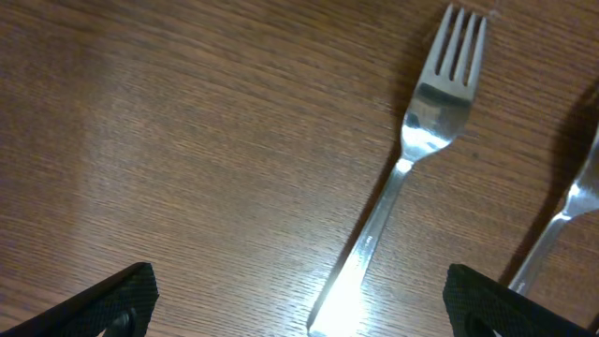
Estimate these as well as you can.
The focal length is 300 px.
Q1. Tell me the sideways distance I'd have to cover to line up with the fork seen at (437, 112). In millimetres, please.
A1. right by 61

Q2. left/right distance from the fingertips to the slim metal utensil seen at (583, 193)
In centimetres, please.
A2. right by 13.7

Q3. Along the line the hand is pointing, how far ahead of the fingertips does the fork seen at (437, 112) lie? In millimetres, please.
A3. 58

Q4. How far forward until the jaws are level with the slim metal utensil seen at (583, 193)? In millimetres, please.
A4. 55

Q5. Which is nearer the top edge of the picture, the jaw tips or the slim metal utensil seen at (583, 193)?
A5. the slim metal utensil seen at (583, 193)

